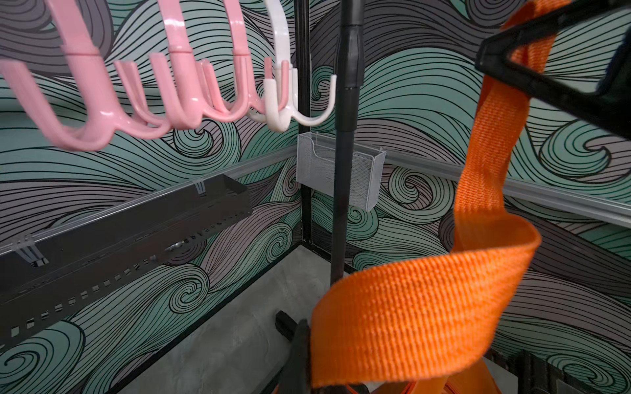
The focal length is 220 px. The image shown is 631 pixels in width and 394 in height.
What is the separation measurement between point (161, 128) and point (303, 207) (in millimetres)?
805

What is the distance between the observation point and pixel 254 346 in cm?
60.0

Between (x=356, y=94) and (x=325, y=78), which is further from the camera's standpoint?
(x=325, y=78)

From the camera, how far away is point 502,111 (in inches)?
5.10

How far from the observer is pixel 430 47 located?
47.9cm

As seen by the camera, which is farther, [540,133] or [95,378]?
[95,378]

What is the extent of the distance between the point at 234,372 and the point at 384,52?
0.827 m

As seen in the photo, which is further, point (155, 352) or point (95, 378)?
point (155, 352)

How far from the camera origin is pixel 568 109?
111 millimetres

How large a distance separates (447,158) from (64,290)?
28.90 inches

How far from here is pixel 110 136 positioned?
0.108 meters

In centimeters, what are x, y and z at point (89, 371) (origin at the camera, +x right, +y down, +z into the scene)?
(-50.3, 36.2, 49.8)

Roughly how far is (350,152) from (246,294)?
0.633 m

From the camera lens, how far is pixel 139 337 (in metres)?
0.565

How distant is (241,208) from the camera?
493mm

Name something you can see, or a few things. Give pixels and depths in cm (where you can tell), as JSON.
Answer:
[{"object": "white hook", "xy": [279, 120], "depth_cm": 15.9}, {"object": "strap", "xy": [410, 307]}]

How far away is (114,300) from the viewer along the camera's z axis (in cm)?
50.0

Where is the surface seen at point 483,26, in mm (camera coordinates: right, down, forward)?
(325, -310, 417)
